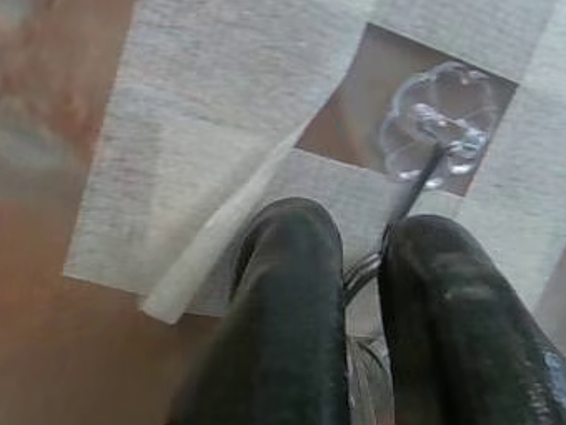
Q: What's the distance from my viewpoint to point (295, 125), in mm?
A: 110
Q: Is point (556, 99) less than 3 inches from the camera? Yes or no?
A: no
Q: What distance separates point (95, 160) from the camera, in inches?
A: 4.0
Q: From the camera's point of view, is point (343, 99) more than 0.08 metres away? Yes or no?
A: yes
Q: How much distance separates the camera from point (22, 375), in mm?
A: 113
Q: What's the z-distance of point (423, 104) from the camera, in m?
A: 0.118
